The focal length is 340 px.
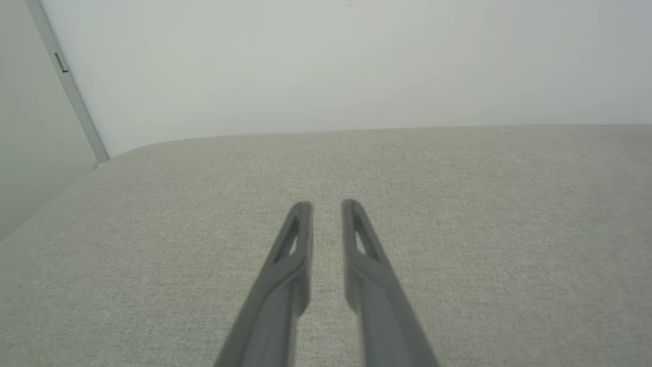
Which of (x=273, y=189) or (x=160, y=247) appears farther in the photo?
(x=273, y=189)

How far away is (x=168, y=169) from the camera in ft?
1.432

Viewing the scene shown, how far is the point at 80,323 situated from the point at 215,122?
0.537m

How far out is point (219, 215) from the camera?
1.076ft

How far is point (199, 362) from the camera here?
209 mm

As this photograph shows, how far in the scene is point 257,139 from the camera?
19.96 inches

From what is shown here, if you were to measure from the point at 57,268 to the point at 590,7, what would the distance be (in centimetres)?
81.4

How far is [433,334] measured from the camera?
8.16 inches

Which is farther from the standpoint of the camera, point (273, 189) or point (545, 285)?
point (273, 189)

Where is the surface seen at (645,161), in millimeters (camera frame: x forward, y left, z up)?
(348, -355, 25)

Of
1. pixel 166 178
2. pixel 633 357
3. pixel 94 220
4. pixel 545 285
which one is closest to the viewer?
pixel 633 357

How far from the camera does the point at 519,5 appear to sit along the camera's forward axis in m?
0.553

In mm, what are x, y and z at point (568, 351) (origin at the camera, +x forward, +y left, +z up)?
(189, -145, -100)

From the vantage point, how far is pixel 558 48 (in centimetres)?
57.6

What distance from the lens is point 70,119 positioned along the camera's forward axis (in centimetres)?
70.0

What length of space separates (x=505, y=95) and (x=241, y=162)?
0.508m

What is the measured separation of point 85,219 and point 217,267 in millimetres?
191

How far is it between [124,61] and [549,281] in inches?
30.42

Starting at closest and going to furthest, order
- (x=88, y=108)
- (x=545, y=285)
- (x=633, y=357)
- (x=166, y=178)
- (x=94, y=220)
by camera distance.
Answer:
(x=633, y=357), (x=545, y=285), (x=94, y=220), (x=166, y=178), (x=88, y=108)

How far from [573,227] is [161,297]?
1.081 feet

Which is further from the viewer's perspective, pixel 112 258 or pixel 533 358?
pixel 112 258

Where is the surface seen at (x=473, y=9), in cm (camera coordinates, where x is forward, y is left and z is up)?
(56.4, -25.3, 29.8)

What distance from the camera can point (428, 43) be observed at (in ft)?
1.962
